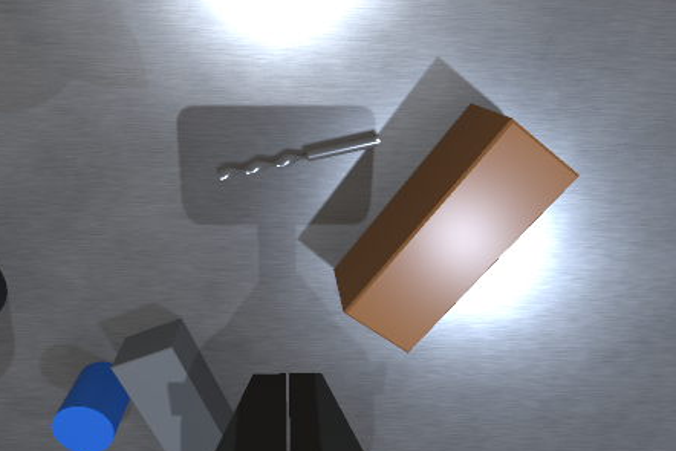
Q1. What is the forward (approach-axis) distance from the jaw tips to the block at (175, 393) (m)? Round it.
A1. 0.10 m or so.

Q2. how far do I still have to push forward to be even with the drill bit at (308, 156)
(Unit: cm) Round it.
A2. Roughly 14 cm.

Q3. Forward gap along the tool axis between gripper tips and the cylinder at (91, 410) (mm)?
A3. Roughly 87 mm ahead of the tips.

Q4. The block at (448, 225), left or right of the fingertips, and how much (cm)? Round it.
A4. It comes to 7 cm to the right.

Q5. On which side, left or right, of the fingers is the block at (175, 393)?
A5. Left, judging by the image.

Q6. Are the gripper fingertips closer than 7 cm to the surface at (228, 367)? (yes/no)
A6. no

